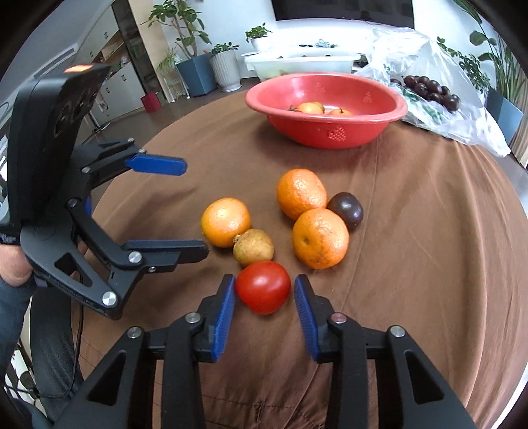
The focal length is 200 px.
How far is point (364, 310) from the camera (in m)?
0.11
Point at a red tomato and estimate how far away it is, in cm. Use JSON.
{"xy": [263, 285], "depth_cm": 10.7}
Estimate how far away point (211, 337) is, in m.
0.07
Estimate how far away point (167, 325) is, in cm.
12.6
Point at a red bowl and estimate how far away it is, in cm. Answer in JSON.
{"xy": [373, 103], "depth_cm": 21.3}
